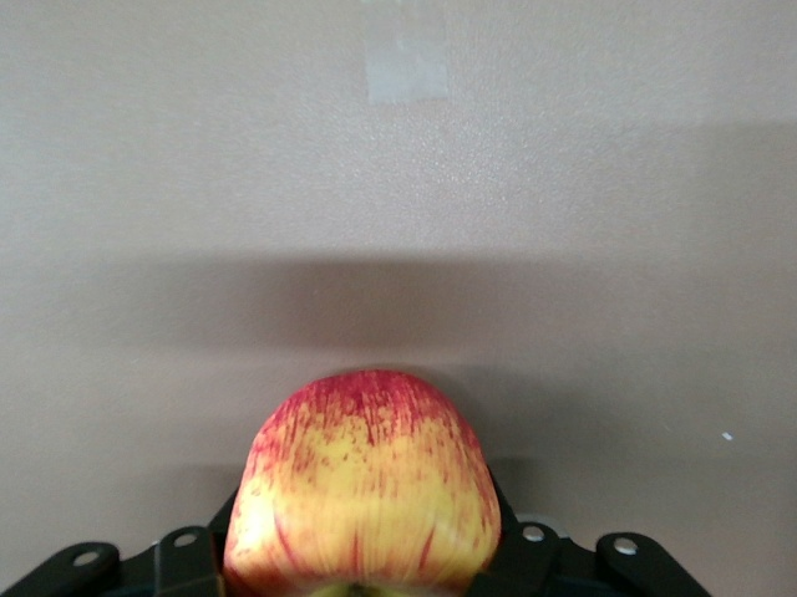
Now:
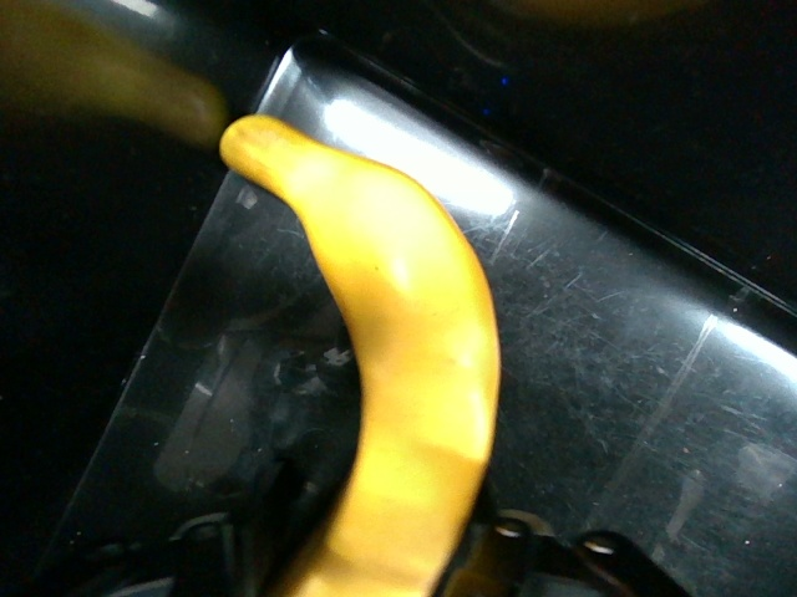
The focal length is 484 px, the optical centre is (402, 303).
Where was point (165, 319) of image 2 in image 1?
out of view
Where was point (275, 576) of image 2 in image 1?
moved
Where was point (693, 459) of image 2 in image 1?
out of view
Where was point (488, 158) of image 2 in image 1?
out of view
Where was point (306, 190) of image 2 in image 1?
out of view
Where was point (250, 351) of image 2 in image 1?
out of view
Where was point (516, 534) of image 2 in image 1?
on the gripper
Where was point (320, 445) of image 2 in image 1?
out of view
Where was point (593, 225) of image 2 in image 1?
out of view
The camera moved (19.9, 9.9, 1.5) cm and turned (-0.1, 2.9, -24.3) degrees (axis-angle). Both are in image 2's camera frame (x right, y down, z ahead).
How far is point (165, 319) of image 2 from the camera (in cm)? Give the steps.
Match in image 1: out of view, so can't triangulate
Depth ≈ 15.3 cm
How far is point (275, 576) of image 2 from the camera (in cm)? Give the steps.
Match in image 1: it moved, so can't triangulate
Depth ≈ 13.2 cm
